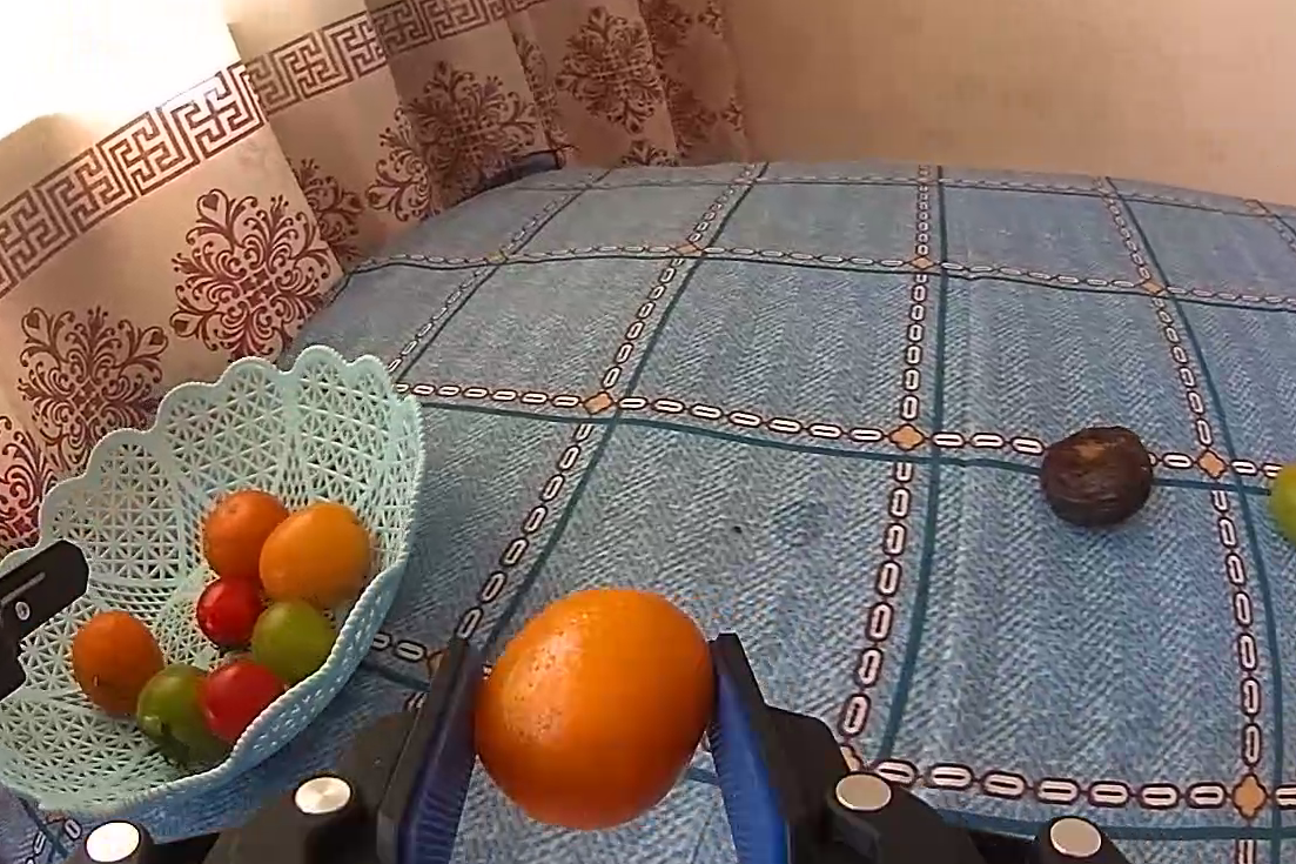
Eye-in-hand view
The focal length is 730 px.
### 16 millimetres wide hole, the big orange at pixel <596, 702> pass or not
nope

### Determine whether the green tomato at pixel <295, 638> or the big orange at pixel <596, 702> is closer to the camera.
It's the big orange.

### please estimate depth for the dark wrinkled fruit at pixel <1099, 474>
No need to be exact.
Somewhere near 186 millimetres.

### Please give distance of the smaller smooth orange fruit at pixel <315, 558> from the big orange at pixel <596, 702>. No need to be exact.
About 169 millimetres, straight-line.

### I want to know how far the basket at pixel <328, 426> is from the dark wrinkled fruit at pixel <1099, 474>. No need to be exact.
Estimated: 293 millimetres.

